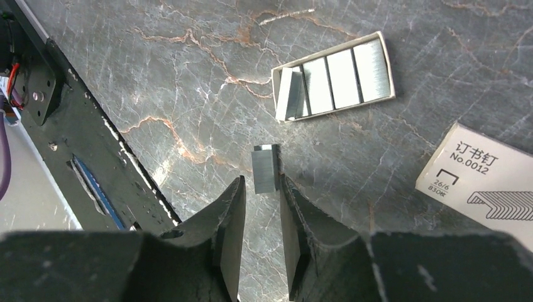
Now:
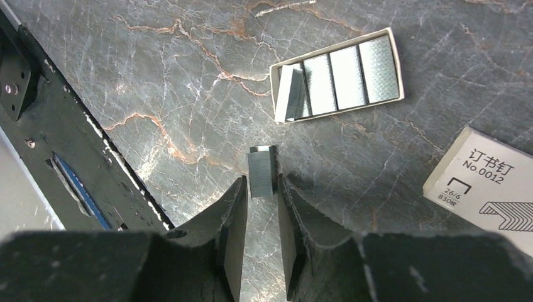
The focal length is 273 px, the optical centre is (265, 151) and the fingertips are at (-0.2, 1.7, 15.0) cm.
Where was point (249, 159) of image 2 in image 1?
[254, 157]
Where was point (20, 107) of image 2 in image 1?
[45, 113]
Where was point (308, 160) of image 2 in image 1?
[308, 157]
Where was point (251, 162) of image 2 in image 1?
[255, 160]
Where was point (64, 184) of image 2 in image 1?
[82, 184]
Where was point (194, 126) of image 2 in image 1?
[203, 128]
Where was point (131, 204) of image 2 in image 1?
[143, 203]
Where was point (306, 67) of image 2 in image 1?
[305, 69]
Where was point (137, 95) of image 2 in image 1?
[151, 99]
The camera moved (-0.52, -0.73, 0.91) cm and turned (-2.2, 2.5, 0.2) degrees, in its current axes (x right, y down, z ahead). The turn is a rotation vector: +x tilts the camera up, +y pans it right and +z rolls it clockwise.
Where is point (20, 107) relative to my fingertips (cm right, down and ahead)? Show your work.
In image 1: (45, 113)
Lens distortion: small
Without the rotation = (45, 113) rotated by (2.2, -2.5, -0.2) degrees = (23, 101)
Shift in y = 101 - 107 = -6 px, too small to triangulate
Depth by eye: about 26.1 cm
Right of the camera: about -23.7 cm
Down from the camera: about -4.3 cm
From the fingertips = (right, down, depth) - fingertips = (-23.7, -4.3, 26.1) - (-0.2, 1.7, 15.0) = (-23.5, -6.0, 11.1) cm
Between the fingers? no
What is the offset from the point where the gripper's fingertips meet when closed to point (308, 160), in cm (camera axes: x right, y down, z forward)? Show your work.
In image 1: (308, 157)
Lens distortion: small
Without the rotation = (308, 157) rotated by (2.2, -2.5, -0.2) degrees = (296, 146)
Shift in y = 146 - 160 = -14 px
Pixels from centre = 146 - 151 = -5 px
Depth = (focal length * move down - pixels from centre * move ahead) / shift = (273 * (-0.73) - (-5) * 0.91) / (-14) = (-199.29 - (-4.55)) / (-14) = -194.74 / (-14) = 13.9 cm
Right of the camera = (x - centre x) * depth / focal length = (308 - 265) * 13.9 / 273 = 2.2 cm
Down from the camera = (y - centre y) * depth / focal length = (160 - 151) * 13.9 / 273 = 0.5 cm
From the fingertips = (right, down, depth) - fingertips = (2.2, 0.5, 13.9) - (-0.2, 1.7, 15.0) = (2.4, -1.2, -1.1) cm
Between the fingers? maybe
